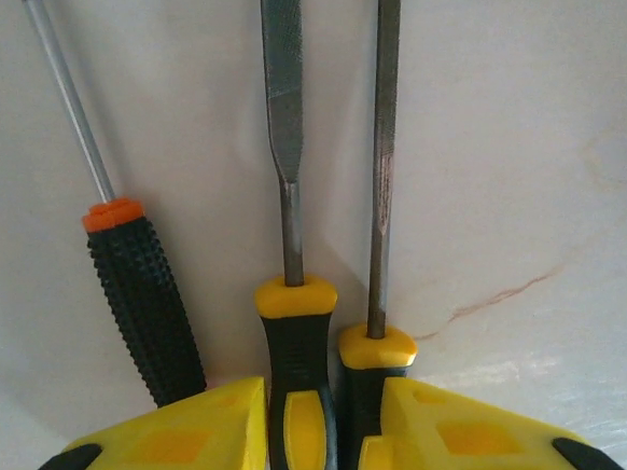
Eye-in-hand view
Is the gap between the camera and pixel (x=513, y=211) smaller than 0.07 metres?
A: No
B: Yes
A: No

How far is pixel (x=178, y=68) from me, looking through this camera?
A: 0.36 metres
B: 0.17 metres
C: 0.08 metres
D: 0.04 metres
C: 0.08 metres

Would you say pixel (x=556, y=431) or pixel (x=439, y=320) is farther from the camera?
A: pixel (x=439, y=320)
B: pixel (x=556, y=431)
A: pixel (x=439, y=320)

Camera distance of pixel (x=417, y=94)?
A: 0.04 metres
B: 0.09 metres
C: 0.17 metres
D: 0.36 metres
B: 0.09 metres

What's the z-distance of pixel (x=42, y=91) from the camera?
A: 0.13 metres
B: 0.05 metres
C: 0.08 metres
C: 0.08 metres

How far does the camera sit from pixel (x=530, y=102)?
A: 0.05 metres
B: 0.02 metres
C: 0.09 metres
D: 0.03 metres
C: 0.09 metres

